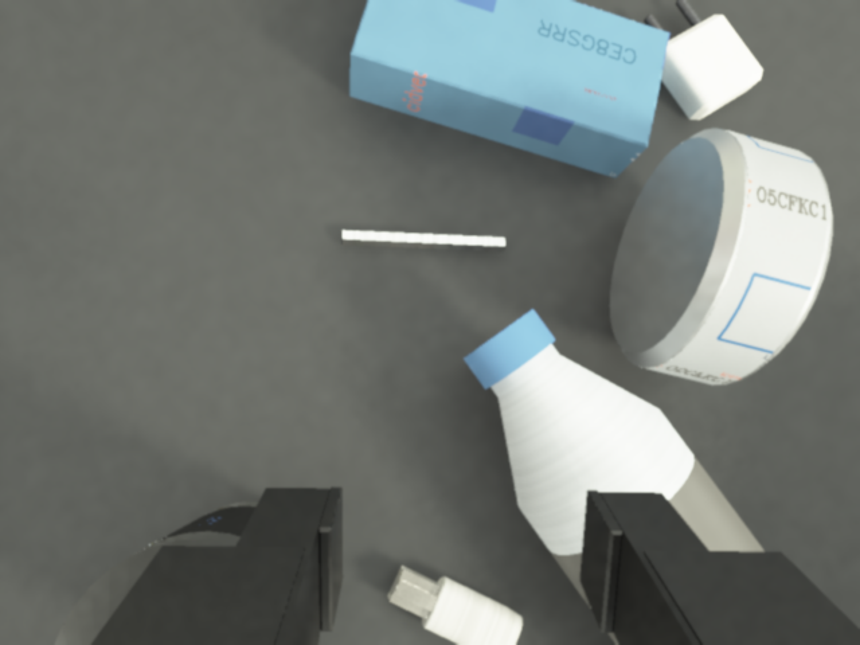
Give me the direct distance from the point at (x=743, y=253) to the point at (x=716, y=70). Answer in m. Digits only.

0.132

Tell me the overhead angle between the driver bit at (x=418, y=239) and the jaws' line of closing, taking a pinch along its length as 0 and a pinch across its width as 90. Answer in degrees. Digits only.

1

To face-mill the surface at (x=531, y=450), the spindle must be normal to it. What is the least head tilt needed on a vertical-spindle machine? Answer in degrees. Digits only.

59

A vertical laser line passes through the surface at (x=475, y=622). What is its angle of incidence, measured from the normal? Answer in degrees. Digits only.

0

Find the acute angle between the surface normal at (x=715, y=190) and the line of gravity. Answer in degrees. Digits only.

90

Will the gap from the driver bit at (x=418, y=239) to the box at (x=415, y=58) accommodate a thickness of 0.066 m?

No

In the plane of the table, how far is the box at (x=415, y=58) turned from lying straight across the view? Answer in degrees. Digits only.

15

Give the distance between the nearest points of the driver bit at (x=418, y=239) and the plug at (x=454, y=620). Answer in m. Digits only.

0.121

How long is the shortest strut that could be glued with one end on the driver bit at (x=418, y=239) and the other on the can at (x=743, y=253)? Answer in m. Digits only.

0.046

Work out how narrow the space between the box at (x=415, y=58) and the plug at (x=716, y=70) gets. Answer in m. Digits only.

0.007

